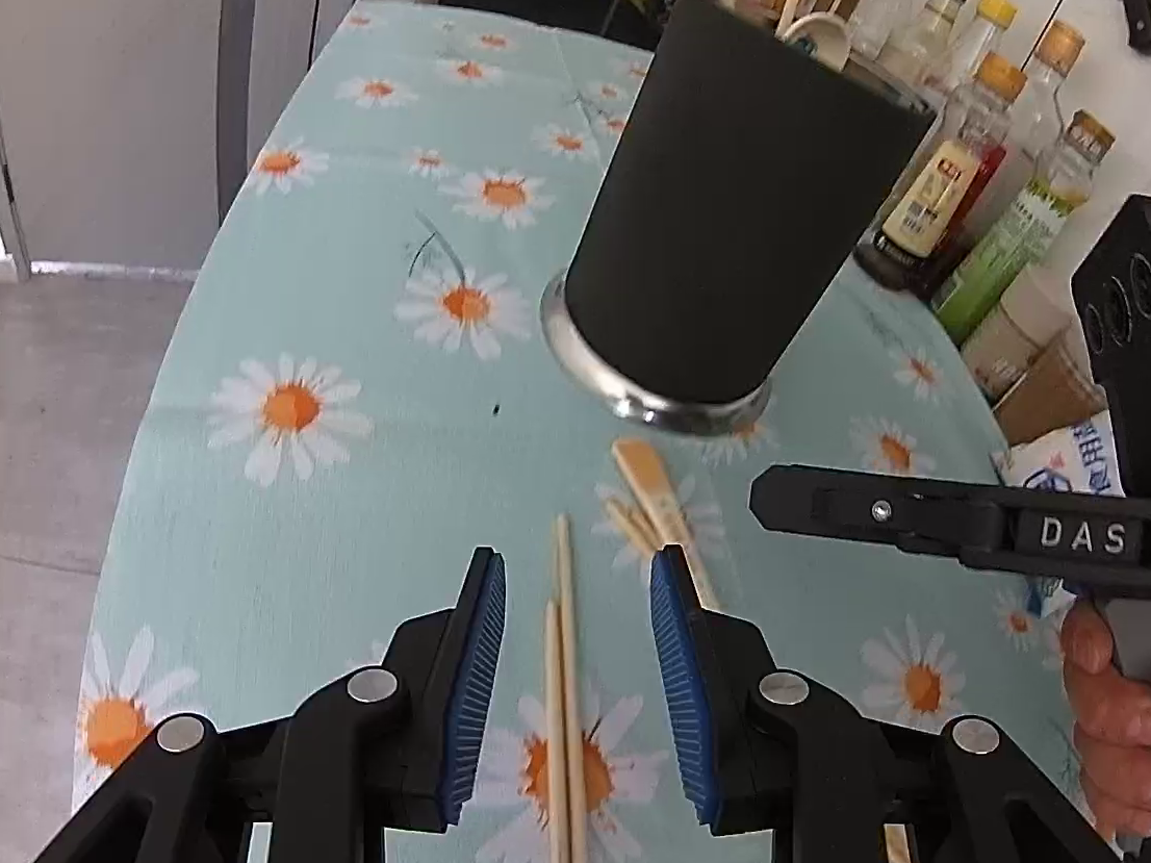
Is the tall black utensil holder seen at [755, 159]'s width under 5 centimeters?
Nope.

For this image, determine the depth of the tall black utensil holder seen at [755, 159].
192 millimeters.

